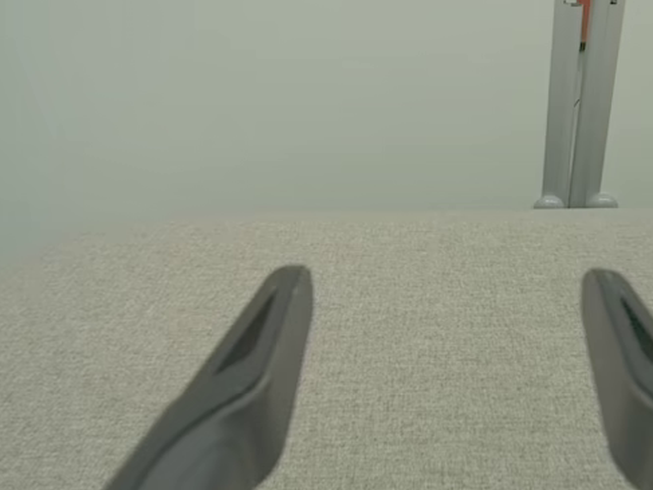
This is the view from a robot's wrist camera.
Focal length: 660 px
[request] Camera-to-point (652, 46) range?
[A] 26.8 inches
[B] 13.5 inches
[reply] A
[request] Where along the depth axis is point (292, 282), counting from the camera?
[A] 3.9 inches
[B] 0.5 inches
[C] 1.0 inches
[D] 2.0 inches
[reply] A
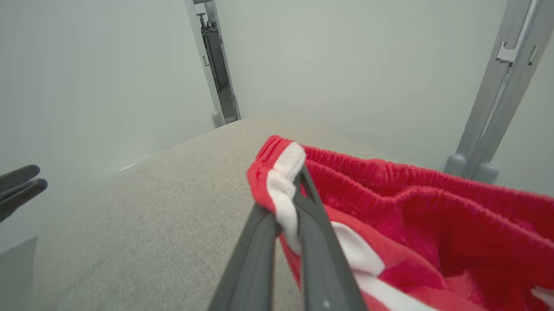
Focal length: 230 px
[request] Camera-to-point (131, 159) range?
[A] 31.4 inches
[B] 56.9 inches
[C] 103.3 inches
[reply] A
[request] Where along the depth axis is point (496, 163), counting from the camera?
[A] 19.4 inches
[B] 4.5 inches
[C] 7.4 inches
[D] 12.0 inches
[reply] A
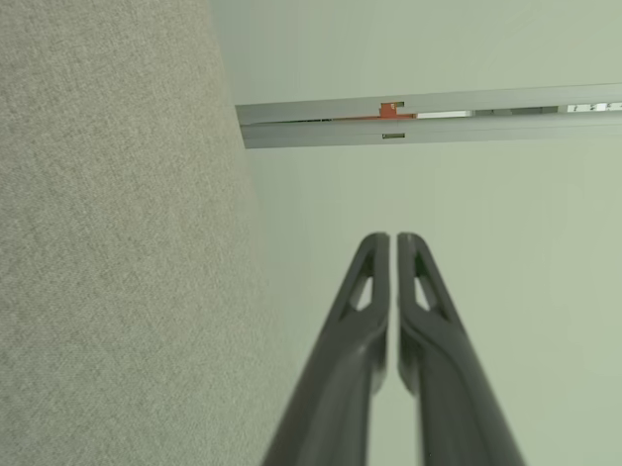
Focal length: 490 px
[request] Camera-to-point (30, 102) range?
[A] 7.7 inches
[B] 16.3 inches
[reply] A
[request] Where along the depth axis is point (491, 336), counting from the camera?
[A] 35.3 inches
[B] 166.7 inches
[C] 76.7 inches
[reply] A
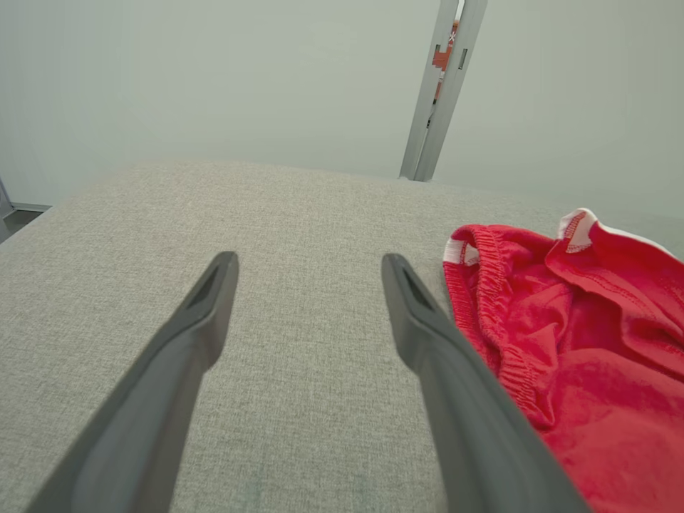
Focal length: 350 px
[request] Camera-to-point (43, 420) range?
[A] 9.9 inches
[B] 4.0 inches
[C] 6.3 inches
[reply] C
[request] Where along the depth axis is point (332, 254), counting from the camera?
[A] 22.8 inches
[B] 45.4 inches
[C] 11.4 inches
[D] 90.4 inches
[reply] C
